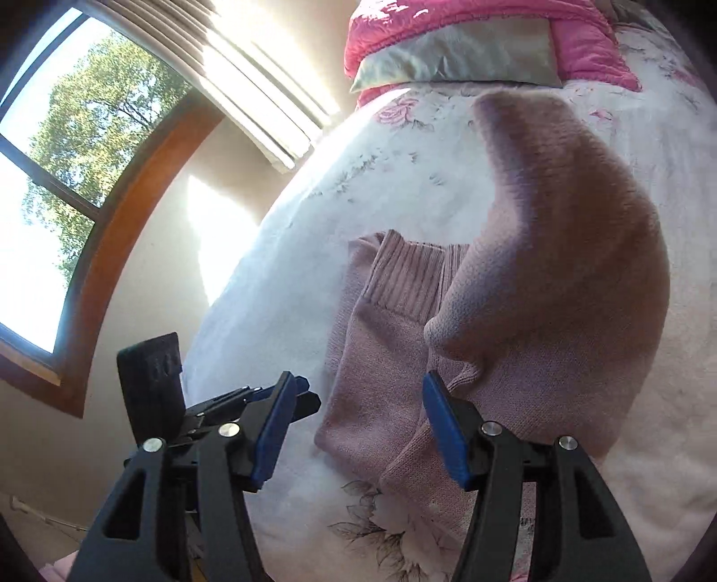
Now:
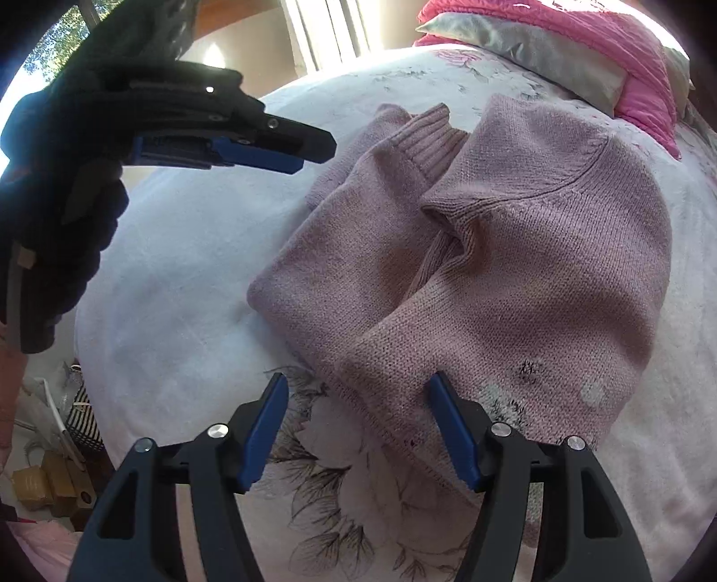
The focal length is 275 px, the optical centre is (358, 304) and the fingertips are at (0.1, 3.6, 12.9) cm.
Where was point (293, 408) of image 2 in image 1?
[364, 505]
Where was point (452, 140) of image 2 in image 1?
[414, 260]
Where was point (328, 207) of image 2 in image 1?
[343, 377]
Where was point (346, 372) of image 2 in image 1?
[387, 486]
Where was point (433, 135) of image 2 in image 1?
[396, 267]
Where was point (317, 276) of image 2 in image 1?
[355, 428]
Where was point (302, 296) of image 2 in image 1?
[349, 442]
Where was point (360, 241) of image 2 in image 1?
[376, 394]
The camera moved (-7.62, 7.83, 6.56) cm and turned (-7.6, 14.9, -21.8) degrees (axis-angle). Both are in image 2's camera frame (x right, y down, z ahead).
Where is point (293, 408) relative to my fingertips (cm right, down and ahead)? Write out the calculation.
Match in image 1: (364, 505)
Lens distortion: too large to triangulate
Depth by eye: about 14.7 cm
Right of the camera: about -3.7 cm
Down from the camera: about 6.0 cm
From the fingertips = (right, down, depth) - fingertips = (-3.7, 6.0, 14.7) - (0.1, 3.6, 12.9) = (-3.8, 2.4, 1.8) cm
Would closing now pinch that exact spot? no
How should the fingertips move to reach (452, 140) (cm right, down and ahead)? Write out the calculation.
Match in image 1: (414, 260)
Lens distortion: too large to triangulate
Depth by eye: about 19.3 cm
Right of the camera: about 8.0 cm
Down from the camera: about -13.9 cm
From the fingertips = (right, down, depth) - fingertips = (8.0, -13.9, 19.3) - (0.1, 3.6, 12.9) = (7.9, -17.5, 6.4) cm
Would closing now pinch that exact spot? no
